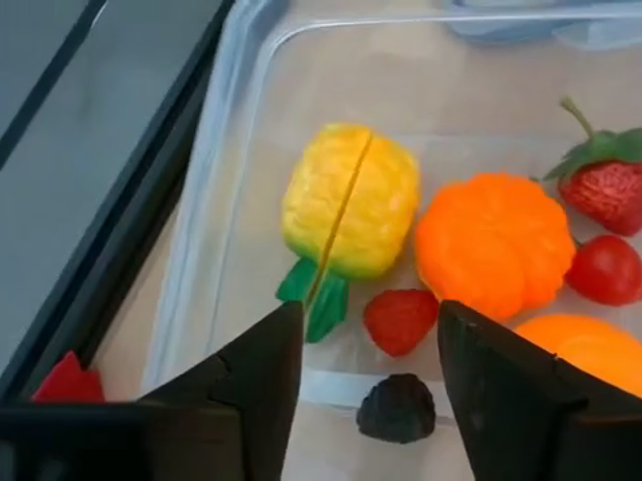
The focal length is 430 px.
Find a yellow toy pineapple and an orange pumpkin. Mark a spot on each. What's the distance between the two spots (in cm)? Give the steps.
Yellow toy pineapple: at (352, 194), depth: about 14.1 cm
Orange pumpkin: at (495, 242), depth: about 13.5 cm
Gap across the image: about 4.7 cm
Depth gap = 14.1 - 13.5 = 0.6 cm
Straight-line distance = sqrt(gap across the image^2 + depth gap^2) = sqrt(4.7^2 + 0.6^2) = 4.7 cm
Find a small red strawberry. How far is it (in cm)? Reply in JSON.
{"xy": [605, 174], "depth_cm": 14.6}
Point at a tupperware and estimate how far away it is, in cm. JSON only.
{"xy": [371, 62], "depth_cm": 20.9}
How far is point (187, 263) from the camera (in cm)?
19.3
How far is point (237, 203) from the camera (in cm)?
19.8
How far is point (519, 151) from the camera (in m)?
0.184
